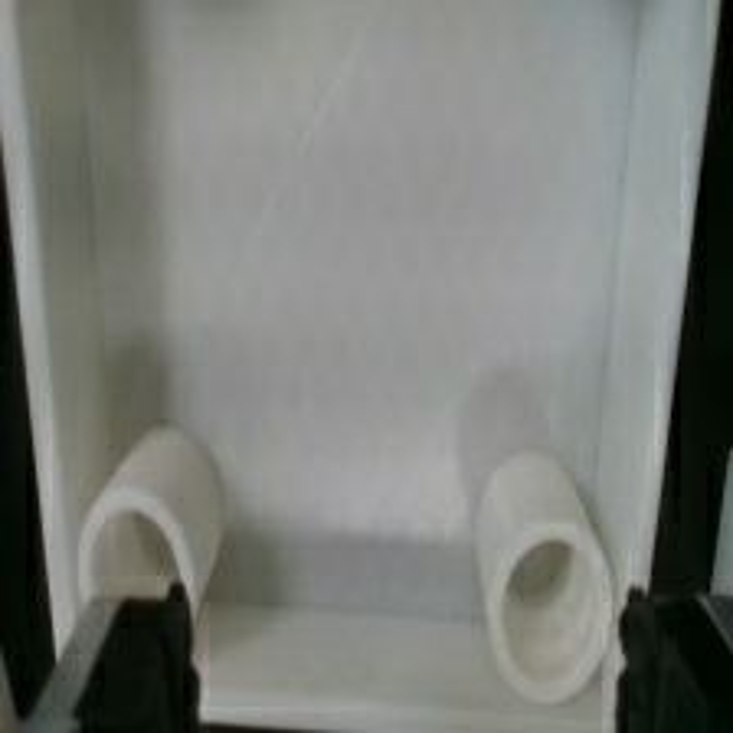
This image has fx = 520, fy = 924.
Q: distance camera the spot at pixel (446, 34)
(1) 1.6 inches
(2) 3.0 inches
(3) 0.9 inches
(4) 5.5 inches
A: 4
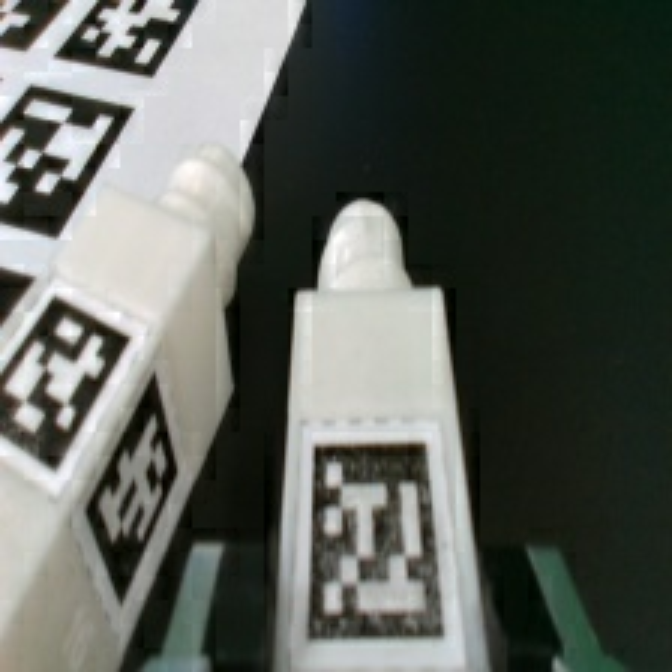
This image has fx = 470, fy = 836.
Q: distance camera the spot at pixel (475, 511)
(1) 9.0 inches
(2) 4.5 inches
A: 2
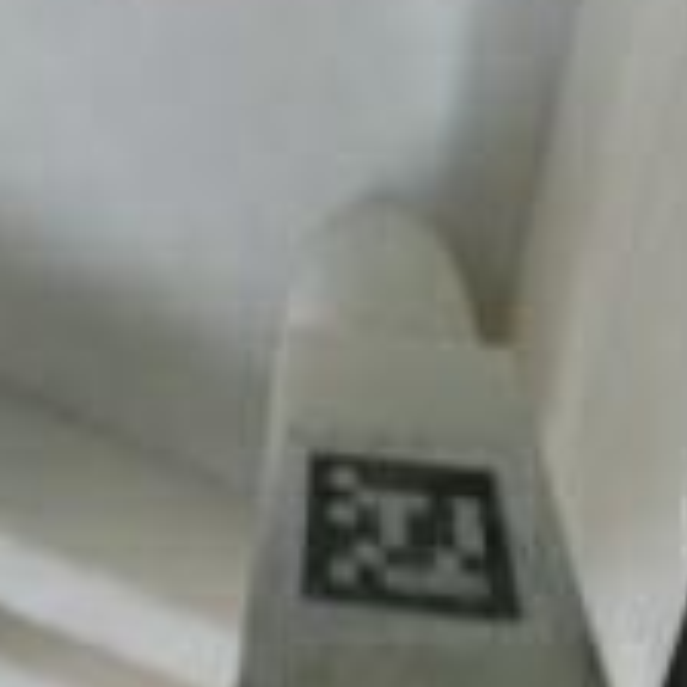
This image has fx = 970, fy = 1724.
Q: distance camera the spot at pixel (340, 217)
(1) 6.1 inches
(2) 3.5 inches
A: 1
